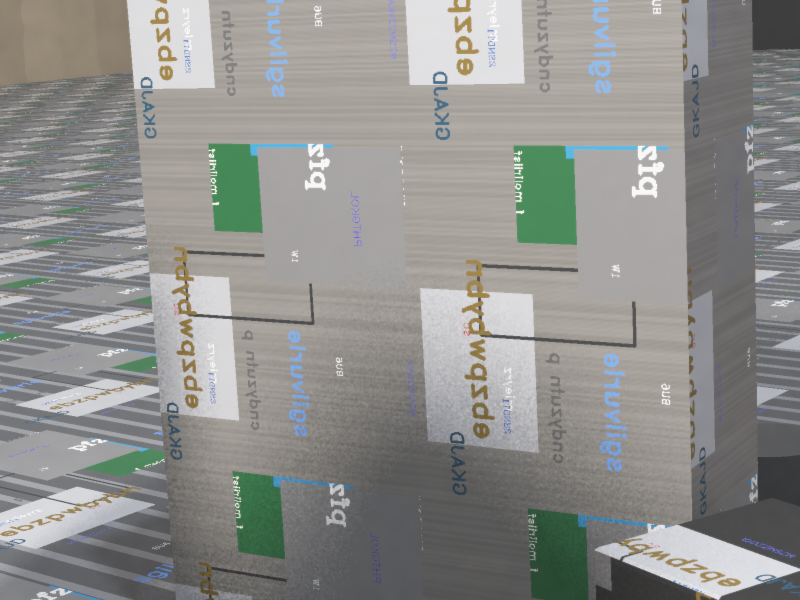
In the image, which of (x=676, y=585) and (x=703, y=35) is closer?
(x=676, y=585)

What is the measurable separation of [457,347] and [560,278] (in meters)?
0.042

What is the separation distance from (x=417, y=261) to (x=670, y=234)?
0.082 m

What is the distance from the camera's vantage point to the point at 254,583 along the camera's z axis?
0.568 m

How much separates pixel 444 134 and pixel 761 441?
255 mm

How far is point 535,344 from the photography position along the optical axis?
1.628ft

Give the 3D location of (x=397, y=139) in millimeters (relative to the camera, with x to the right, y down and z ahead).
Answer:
(-1, -48, 507)

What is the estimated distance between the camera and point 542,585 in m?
0.511

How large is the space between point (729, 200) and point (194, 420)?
0.194m

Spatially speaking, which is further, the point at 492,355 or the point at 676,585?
the point at 492,355

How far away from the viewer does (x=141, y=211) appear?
177.1 cm

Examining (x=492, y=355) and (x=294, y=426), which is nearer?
(x=492, y=355)

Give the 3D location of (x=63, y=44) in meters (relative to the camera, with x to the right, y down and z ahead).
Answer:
(-0.896, -0.680, 4.494)

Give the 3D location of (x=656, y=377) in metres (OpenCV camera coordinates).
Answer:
(0.073, 0.022, 0.479)

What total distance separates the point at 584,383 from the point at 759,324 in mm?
609

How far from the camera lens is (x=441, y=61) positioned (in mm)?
494

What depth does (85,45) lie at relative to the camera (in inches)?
179.24

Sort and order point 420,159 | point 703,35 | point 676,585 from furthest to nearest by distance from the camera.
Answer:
point 420,159 → point 703,35 → point 676,585

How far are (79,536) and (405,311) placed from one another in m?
0.272

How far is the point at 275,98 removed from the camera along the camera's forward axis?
0.526 metres

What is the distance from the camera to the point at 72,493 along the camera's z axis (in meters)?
0.791

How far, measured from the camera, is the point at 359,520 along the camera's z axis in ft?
1.774

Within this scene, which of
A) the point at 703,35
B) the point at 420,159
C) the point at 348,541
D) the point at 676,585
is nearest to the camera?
the point at 676,585
